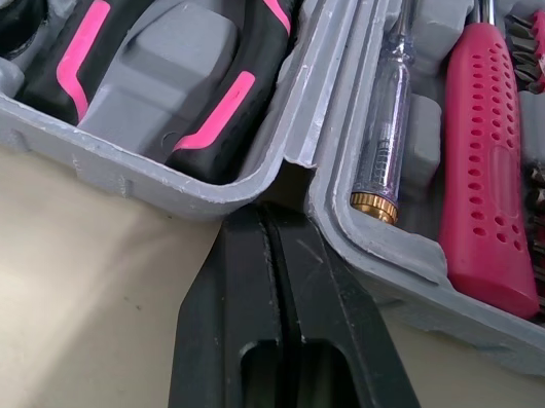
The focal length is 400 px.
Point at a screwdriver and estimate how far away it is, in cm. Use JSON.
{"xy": [482, 228], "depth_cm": 8.7}
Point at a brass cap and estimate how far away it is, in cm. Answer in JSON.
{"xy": [372, 205], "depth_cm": 8.6}
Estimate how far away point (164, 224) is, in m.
0.10
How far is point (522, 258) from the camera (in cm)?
8.6
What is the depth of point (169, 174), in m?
0.07
